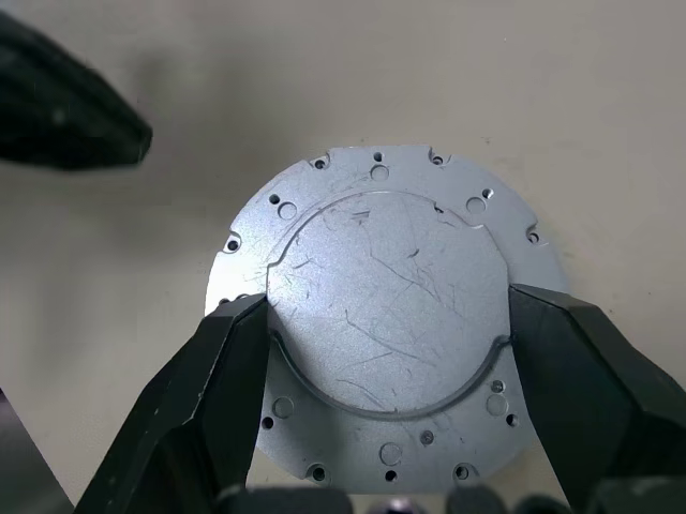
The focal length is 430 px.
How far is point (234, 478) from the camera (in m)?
0.070
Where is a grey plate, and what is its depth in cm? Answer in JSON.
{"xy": [384, 252], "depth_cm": 9.8}
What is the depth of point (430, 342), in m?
0.093
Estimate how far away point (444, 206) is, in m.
0.103
